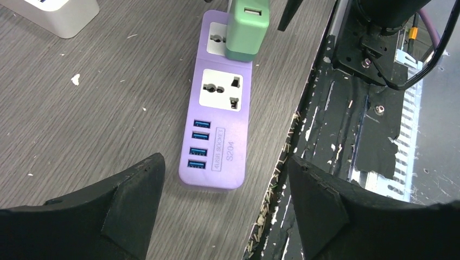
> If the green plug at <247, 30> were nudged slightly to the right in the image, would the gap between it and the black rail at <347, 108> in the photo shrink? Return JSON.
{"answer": "yes"}
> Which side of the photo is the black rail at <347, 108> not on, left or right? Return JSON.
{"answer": "left"}
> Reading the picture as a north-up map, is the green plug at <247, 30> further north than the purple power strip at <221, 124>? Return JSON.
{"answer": "yes"}
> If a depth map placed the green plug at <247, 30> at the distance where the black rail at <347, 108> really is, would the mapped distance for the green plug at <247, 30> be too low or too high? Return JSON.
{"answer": "too high"}
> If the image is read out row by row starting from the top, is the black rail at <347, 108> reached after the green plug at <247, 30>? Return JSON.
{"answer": "yes"}
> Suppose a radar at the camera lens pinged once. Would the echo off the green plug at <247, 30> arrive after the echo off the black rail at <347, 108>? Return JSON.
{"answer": "no"}
